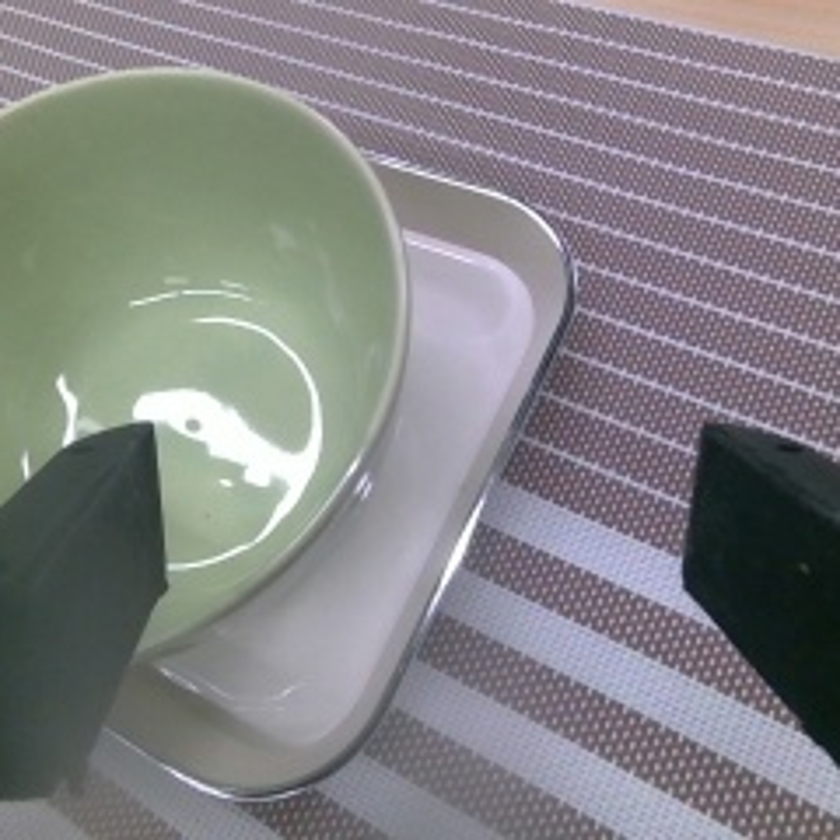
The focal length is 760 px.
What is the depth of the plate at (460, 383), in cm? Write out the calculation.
Physical span ≈ 15.1 cm
Edge pixels: (212, 792), (500, 196)
Span in the image = sqrt((500 - 212)^2 + (792 - 196)^2) = 662 px
Distance from the camera = focal length * physical span / span in the image = 760 * 15.1 / 662 = 17.3 cm
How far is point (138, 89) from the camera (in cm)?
16.2
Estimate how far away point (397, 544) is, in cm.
17.7
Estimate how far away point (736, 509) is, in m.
0.089
